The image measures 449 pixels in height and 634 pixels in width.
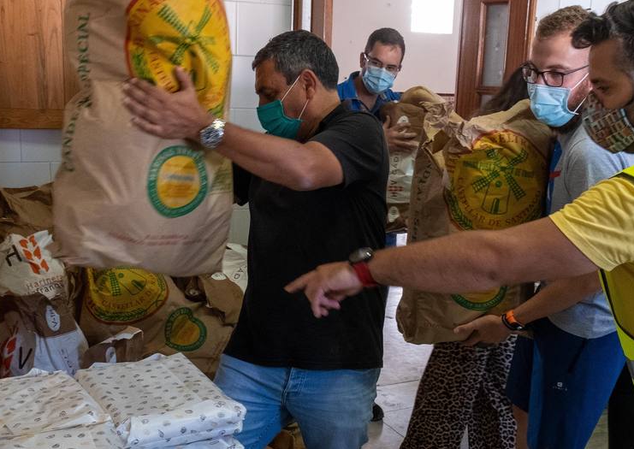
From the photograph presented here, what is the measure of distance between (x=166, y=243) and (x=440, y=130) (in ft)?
3.49

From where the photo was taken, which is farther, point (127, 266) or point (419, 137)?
point (419, 137)

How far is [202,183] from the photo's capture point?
1.66 metres

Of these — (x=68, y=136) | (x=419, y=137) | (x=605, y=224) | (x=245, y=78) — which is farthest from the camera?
(x=245, y=78)

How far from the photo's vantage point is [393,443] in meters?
3.48

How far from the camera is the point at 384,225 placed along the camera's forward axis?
2154 millimetres

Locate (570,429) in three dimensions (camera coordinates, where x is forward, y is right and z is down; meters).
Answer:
(2.15, 0.66, 0.54)

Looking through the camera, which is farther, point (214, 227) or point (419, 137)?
point (419, 137)

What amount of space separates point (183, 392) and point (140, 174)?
409mm

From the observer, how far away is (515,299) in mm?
2395

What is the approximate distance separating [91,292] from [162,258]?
1.39 meters

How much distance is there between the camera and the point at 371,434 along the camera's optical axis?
3566 millimetres

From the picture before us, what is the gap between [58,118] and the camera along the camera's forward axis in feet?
11.3

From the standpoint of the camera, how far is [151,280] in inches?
118

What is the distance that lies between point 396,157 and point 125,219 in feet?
5.60

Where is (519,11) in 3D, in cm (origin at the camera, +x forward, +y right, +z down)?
(429, 102, -107)

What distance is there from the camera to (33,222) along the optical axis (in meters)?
3.02

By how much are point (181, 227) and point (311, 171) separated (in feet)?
1.03

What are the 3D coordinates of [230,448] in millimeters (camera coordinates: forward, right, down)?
(1484, -155, 401)

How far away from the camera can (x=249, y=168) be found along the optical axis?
172 cm

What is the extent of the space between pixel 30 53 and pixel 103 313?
113cm

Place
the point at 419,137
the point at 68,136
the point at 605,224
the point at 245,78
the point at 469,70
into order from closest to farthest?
the point at 605,224 → the point at 68,136 → the point at 419,137 → the point at 245,78 → the point at 469,70

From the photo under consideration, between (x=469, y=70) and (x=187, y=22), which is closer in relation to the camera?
(x=187, y=22)
